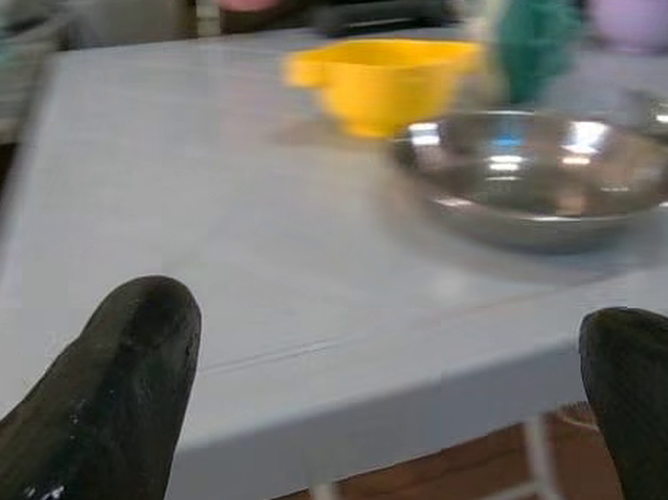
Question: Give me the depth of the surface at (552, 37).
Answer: 45.1 cm

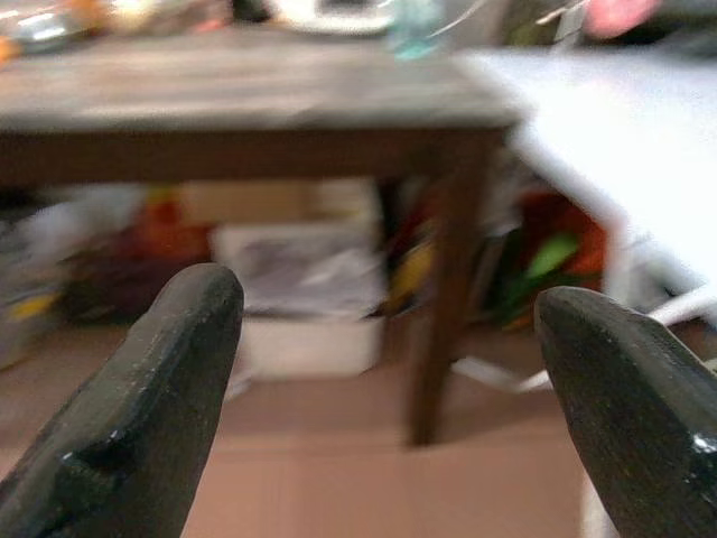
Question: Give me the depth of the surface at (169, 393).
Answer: 6.5 cm

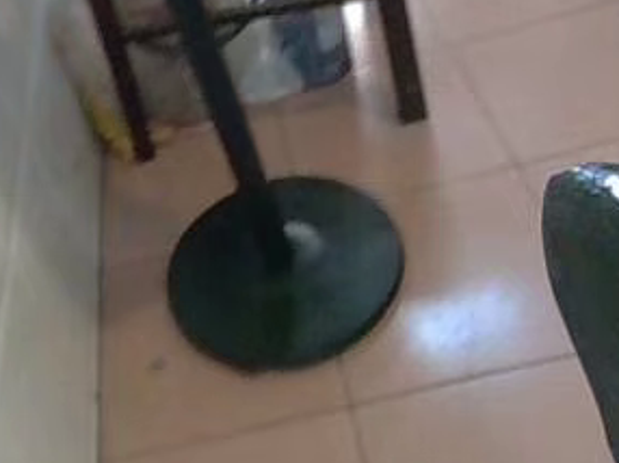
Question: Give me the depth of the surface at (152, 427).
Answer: 92.8 cm

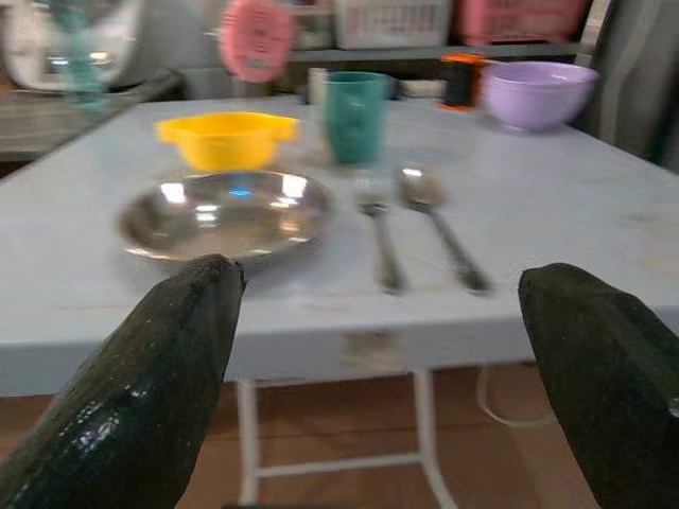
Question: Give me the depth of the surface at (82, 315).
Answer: 26.1 cm

